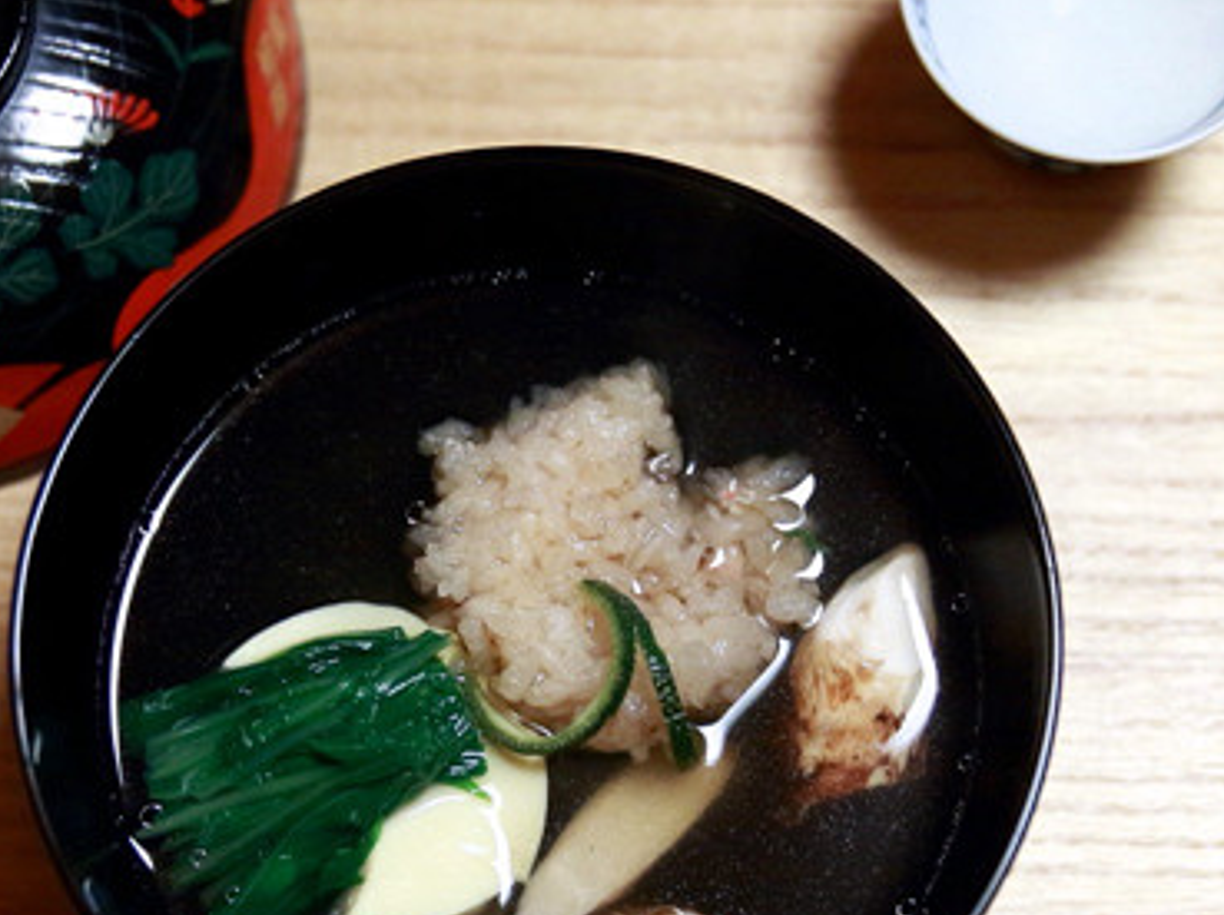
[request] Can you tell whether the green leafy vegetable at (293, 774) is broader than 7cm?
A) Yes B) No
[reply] B
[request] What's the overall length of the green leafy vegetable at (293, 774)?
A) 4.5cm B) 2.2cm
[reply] A
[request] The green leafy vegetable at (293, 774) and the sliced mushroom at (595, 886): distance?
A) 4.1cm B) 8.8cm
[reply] A
